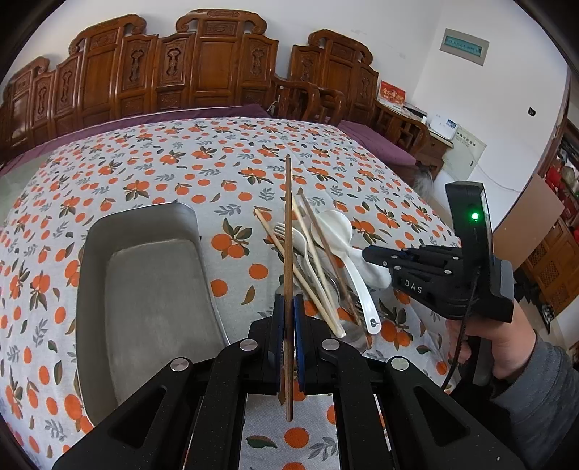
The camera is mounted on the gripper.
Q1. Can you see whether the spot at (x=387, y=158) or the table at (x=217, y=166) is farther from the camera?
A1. spot at (x=387, y=158)

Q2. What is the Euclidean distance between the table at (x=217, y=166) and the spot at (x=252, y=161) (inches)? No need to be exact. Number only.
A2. 3

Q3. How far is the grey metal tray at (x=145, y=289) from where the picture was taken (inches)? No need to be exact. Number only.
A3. 7

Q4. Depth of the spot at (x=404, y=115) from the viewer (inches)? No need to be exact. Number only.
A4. 48

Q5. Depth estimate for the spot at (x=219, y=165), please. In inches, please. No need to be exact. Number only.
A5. 15

